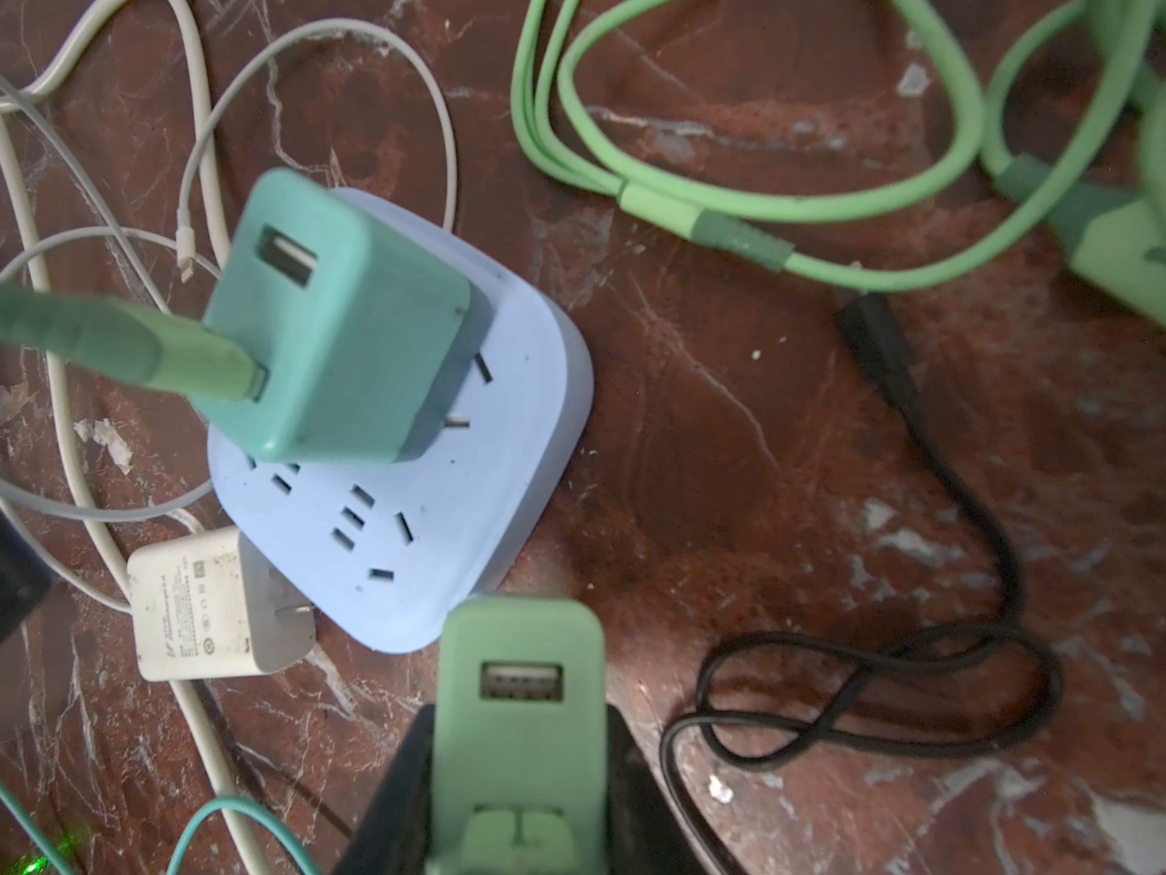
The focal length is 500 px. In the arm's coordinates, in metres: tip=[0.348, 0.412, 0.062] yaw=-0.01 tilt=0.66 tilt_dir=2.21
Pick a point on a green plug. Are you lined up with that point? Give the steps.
Green plug: pixel (522, 647)
Spot straight below the gripper: (505, 726)
Offset right in the image ≈ 0.011 m
Offset up in the image ≈ 0.020 m
Image right, in the arm's axes = (cos(yaw), sin(yaw)) = (cos(-0.01), sin(-0.01)) = (1.000, -0.010)
Image up, in the arm's axes = (-sin(yaw), cos(yaw)) = (0.010, 1.000)
Move = offset right × image right + offset up × image up = 0.011 × (1.000, -0.010) + 0.020 × (0.010, 1.000) = (0.011, 0.020) m
Goal = tip + move = (0.348, 0.412) + (0.011, 0.020) = (0.359, 0.432) m
Length of the move = √(0.011² + 0.020²) = 0.023 m
Lined up (within 0.02 m)? 0.023 ≥ 0.02, so no
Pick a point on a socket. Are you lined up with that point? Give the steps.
Socket: pixel (434, 548)
Spot straight below the gripper: (505, 726)
Offset right in the image ≈ -0.025 m
Offset up in the image ≈ 0.028 m
Image right, in the arm's axes = (cos(yaw), sin(yaw)) = (cos(-0.01), sin(-0.01)) = (1.000, -0.010)
Image up, in the arm's axes = (-sin(yaw), cos(yaw)) = (0.010, 1.000)
Move = offset right × image right + offset up × image up = -0.025 × (1.000, -0.010) + 0.028 × (0.010, 1.000) = (-0.025, 0.028) m
Goal = tip + move = (0.348, 0.412) + (-0.025, 0.028) = (0.323, 0.440) m
Length of the move = √((-0.025)² + 0.028²) = 0.038 m
Lined up (within 0.02 m)? 0.038 ≥ 0.02, so no
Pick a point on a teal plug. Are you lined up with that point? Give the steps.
Teal plug: pixel (343, 336)
Spot straight below the gripper: (505, 726)
Offset right in the image ≈ -0.013 m
Offset up in the image ≈ 0.065 m
Image right, in the arm's axes = (cos(yaw), sin(yaw)) = (cos(-0.01), sin(-0.01)) = (1.000, -0.010)
Image up, in the arm's axes = (-sin(yaw), cos(yaw)) = (0.010, 1.000)
Move = offset right × image right + offset up × image up = -0.013 × (1.000, -0.010) + 0.065 × (0.010, 1.000) = (-0.012, 0.065) m
Goal = tip + move = (0.348, 0.412) + (-0.012, 0.065) = (0.336, 0.477) m
Length of the move = √((-0.012)² + 0.065²) = 0.066 m
Lined up (within 0.02 m)? 0.066 ≥ 0.02, so no
